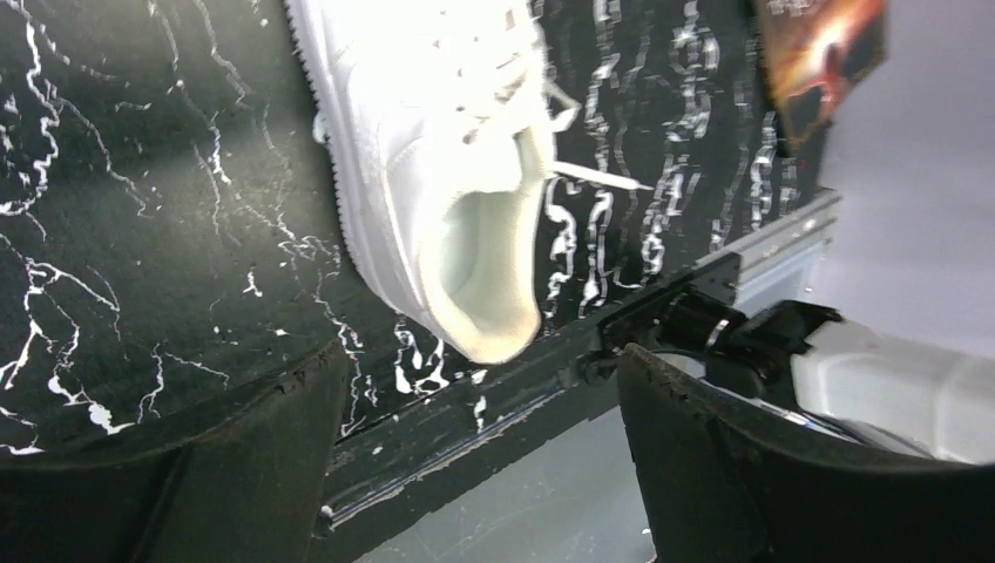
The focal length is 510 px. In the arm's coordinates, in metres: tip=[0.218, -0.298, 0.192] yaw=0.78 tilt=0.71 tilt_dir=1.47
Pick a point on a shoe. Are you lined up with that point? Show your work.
Shoe: at (433, 88)
Going straight down, the gripper lands at: (309, 203)
Gap right in the picture ≈ 0.036 m
Gap up in the picture ≈ 0.063 m
Picture right, in the arm's axes = (cos(yaw), sin(yaw)) = (cos(0.78), sin(0.78)) = (0.711, 0.703)
Picture up, in the arm's axes = (-sin(yaw), cos(yaw)) = (-0.703, 0.711)
Move = gap right * picture right + gap up * picture up = 0.036 * (0.711, 0.703) + 0.063 * (-0.703, 0.711) = (-0.019, 0.070) m
Goal = tip + move = (0.218, -0.298) + (-0.019, 0.070) = (0.199, -0.228) m
Length of the move = sqrt((-0.019)^2 + 0.070^2) = 0.073 m
Lined up (within 0.02 m)? 0.073 >= 0.02, so no
